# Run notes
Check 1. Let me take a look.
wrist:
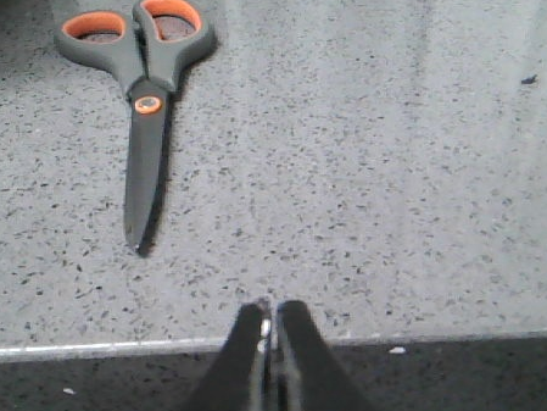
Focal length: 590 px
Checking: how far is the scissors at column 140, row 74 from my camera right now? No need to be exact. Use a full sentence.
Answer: The estimated depth of the scissors at column 140, row 74 from the camera is 27 cm.
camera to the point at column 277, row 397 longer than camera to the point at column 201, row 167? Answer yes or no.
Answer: no
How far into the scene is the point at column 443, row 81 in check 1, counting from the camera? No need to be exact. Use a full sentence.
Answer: Relative to the camera, the point at column 443, row 81 in check 1 sits at a depth of 27 cm.
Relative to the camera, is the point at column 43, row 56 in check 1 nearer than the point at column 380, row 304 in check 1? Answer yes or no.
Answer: no
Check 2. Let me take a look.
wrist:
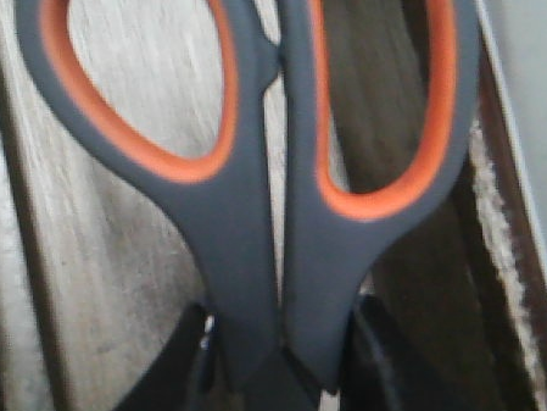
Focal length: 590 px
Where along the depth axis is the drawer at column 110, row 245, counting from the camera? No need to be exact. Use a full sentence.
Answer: The scene depth at the drawer at column 110, row 245 is 17 cm.
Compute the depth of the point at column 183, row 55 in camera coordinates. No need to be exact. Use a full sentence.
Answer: The point at column 183, row 55 has a depth from the camera of 18 cm.
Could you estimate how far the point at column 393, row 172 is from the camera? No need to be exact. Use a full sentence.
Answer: The photo places the point at column 393, row 172 at a depth of 17 cm.
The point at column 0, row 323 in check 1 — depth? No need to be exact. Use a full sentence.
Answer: In camera coordinates, the point at column 0, row 323 in check 1 has a depth of 17 cm.
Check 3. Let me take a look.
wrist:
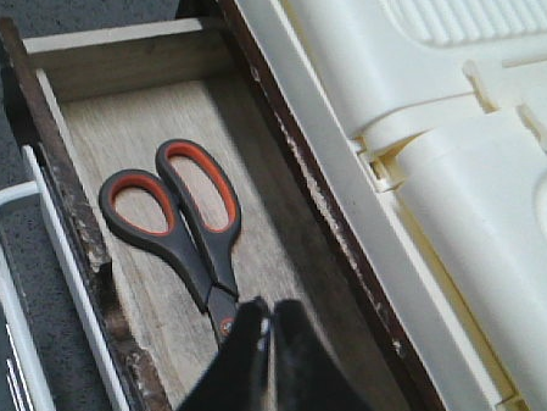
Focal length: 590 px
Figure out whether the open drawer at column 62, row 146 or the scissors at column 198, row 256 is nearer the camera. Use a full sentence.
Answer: Looking at the scissors at column 198, row 256 and the open drawer at column 62, row 146, the camera sits closer to the open drawer.
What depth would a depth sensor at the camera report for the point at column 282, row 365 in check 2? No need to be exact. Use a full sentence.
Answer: The photo places the point at column 282, row 365 in check 2 at a depth of 11 cm.
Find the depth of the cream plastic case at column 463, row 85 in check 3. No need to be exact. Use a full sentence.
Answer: The range from the camera to the cream plastic case at column 463, row 85 in check 3 is 27 cm.
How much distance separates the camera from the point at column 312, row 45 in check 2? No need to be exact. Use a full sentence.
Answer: The camera is separated from the point at column 312, row 45 in check 2 by 10 cm.
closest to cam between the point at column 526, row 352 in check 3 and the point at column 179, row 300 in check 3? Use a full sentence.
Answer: Checking the point at column 526, row 352 in check 3 against the point at column 179, row 300 in check 3, the one with less depth is the point at column 526, row 352 in check 3.
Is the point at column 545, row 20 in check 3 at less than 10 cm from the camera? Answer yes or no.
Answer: no
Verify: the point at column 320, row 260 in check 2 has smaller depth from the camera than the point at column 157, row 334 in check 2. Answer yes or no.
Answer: yes
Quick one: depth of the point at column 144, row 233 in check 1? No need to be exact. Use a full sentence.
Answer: The depth of the point at column 144, row 233 in check 1 is 20 cm.
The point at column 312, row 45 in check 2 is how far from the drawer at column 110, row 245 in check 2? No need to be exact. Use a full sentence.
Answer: From the drawer at column 110, row 245 in check 2 to the point at column 312, row 45 in check 2 it is 10 cm.
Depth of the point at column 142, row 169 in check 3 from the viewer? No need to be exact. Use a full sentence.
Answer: The scene depth at the point at column 142, row 169 in check 3 is 34 cm.
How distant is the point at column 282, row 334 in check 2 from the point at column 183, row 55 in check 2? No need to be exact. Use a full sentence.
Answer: The segment joining the point at column 183, row 55 in check 2 and the point at column 282, row 334 in check 2 has a length of 10 cm.
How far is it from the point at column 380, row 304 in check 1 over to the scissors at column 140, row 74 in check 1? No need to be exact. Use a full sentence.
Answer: A string stretched from the point at column 380, row 304 in check 1 to the scissors at column 140, row 74 in check 1 would measure 16 cm.
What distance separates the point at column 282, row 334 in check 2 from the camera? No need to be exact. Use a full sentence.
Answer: The range from the camera to the point at column 282, row 334 in check 2 is 11 cm.
